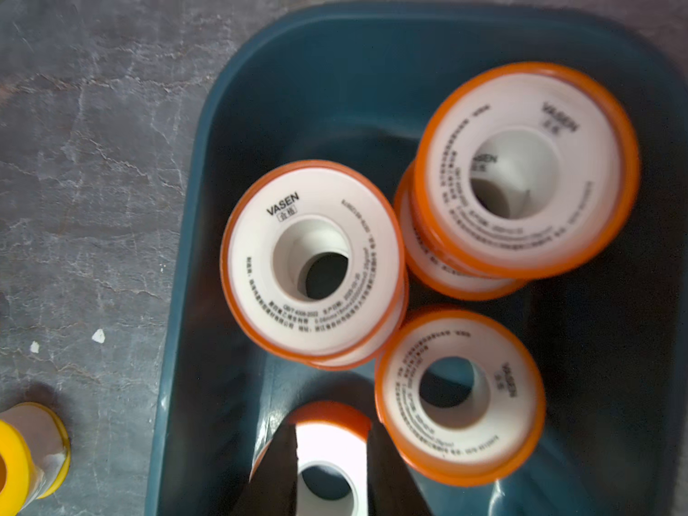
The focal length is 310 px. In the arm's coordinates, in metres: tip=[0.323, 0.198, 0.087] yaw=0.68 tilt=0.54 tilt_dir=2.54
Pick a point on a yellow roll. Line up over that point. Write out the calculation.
Yellow roll: pixel (9, 454)
Spot straight below the gripper: (351, 377)
Error right in the image ≈ -0.191 m
Error up in the image ≈ -0.045 m
Image right, in the arm's axes = (cos(yaw), sin(yaw)) = (cos(0.68), sin(0.68)) = (0.778, 0.629)
Image up, in the arm's axes = (-sin(yaw), cos(yaw)) = (-0.629, 0.778)
Move = error right × image right + error up × image up = -0.191 × (0.778, 0.629) + (-0.045) × (-0.629, 0.778) = (-0.120, -0.155) m
Goal = tip + move = (0.323, 0.198) + (-0.120, -0.155) = (0.203, 0.043) m
Distance to move = √((-0.120)² + (-0.155)²) = 0.196 m
Lined up before the move (within 0.02 m)? 0.196 ≥ 0.02, so no
